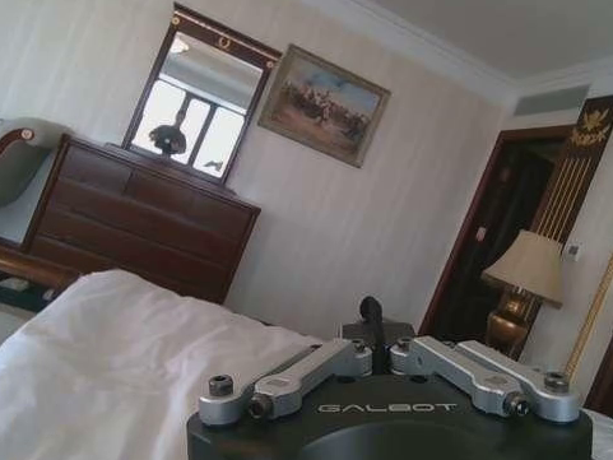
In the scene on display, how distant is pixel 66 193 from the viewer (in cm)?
288.0

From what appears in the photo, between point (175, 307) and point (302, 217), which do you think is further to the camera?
point (302, 217)

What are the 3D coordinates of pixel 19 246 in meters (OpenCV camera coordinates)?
(-1.743, 0.099, 3.198)

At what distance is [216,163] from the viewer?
3.47 m

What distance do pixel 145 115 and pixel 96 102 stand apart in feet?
1.02

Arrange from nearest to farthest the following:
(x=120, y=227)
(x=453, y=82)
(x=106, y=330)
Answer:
(x=106, y=330) < (x=120, y=227) < (x=453, y=82)

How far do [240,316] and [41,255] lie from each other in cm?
181.6

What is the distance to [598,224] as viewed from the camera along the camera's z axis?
255.7cm

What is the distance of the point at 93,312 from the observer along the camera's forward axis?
1.18 m

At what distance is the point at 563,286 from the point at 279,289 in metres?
1.92

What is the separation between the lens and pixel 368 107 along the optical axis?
362.4 centimetres

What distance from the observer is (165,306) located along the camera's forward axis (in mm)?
1403

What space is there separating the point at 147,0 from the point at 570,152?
2828 millimetres

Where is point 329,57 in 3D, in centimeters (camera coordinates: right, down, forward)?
(16.6, -122.0, 352.7)

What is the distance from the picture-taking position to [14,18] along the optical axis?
123.57 inches

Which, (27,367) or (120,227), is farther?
(120,227)

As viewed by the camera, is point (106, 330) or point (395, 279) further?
point (395, 279)

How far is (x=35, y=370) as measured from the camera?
2.690 ft

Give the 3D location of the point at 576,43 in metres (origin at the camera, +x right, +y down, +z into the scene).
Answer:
(1.617, -1.115, 2.852)

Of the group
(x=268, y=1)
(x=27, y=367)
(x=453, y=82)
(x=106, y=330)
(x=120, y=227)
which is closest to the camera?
(x=27, y=367)

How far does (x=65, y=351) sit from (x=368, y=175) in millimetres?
2976

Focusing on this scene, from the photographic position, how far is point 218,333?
1.35 m

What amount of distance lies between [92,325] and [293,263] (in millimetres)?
2598
